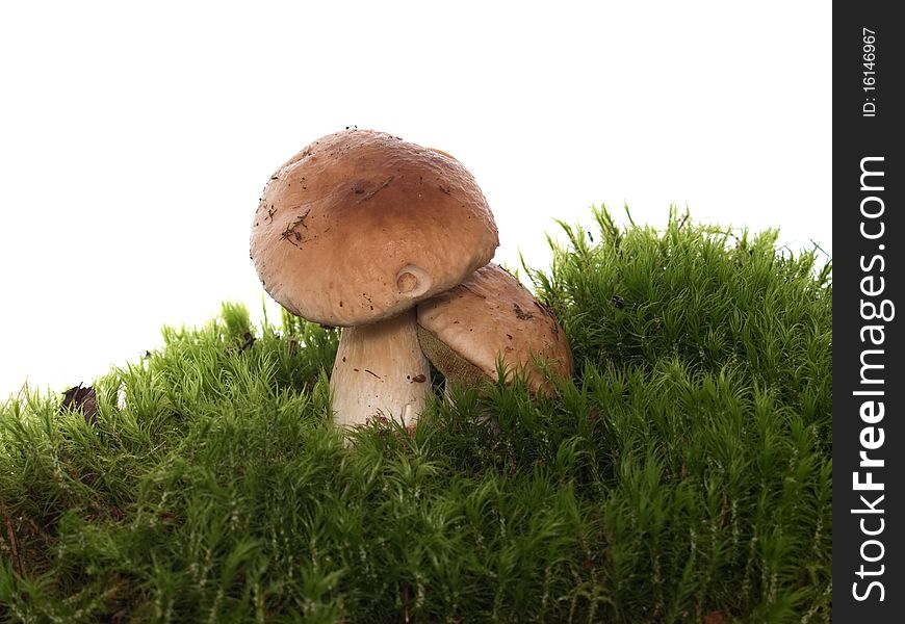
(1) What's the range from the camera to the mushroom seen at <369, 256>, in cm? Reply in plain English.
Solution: Along the camera's viewing axis, the mushroom seen at <369, 256> is 42.5 centimetres out.
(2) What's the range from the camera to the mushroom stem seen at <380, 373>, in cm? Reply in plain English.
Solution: Along the camera's viewing axis, the mushroom stem seen at <380, 373> is 47.4 centimetres out.
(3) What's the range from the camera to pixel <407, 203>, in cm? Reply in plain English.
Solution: Along the camera's viewing axis, pixel <407, 203> is 43.4 centimetres out.
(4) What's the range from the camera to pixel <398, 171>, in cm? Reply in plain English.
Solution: Along the camera's viewing axis, pixel <398, 171> is 44.6 centimetres out.
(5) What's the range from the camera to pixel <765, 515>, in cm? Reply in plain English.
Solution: Along the camera's viewing axis, pixel <765, 515> is 40.5 centimetres out.
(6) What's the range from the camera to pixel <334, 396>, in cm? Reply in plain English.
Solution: Along the camera's viewing axis, pixel <334, 396> is 48.5 centimetres out.
